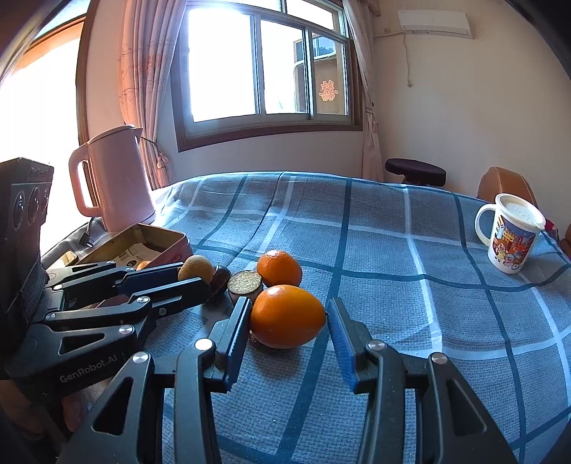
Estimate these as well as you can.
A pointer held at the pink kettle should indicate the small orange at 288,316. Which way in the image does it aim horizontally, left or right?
right
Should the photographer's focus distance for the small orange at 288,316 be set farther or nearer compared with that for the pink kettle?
nearer
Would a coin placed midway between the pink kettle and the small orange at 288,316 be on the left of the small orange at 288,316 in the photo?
yes
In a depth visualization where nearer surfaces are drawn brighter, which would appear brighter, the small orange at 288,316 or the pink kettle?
the small orange
